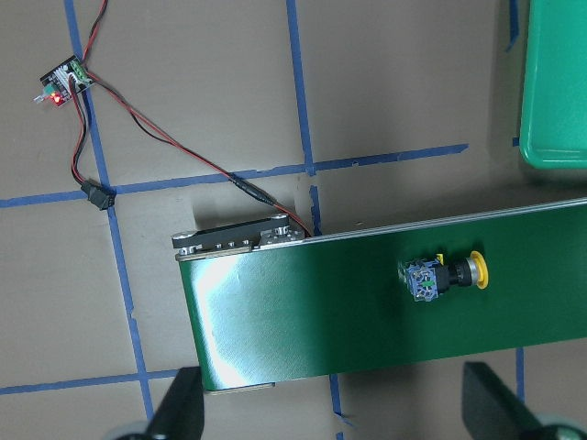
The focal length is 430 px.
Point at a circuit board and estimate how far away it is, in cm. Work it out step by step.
Location: (56, 82)
Edges: (35, 102), (84, 68)
Size in the image = sqrt((84 - 35)^2 + (102 - 68)^2) = 60 px
True size: about 7.0 cm
Depth = focal length * true size / size in the image = 430 * 7.0 / 60 = 50.2 cm
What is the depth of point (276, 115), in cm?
48.6
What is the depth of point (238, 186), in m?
0.495
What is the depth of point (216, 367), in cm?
45.7
